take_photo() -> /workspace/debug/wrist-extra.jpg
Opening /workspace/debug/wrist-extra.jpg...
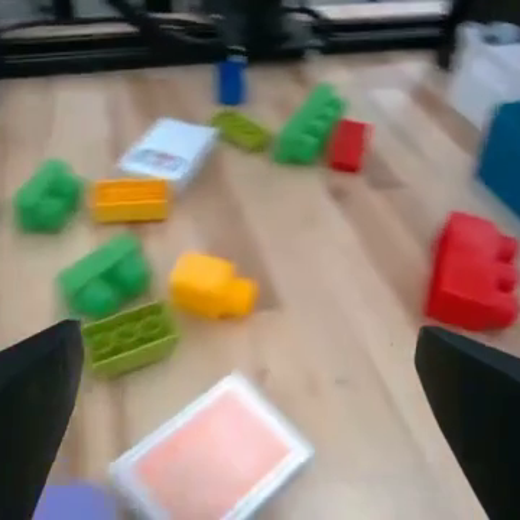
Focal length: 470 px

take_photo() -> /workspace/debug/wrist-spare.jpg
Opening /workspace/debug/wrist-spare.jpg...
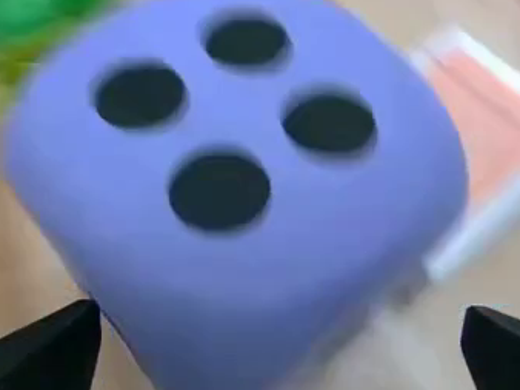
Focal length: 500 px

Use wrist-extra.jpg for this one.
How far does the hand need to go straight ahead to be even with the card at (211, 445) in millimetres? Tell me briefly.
About 112 mm, forward only.
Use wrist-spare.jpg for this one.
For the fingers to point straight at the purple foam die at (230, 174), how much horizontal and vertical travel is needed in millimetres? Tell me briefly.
Just 12 mm left and 35 mm up.
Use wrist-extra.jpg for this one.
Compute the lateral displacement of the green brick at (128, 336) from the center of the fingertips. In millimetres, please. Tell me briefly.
Best guess: 64 mm left.
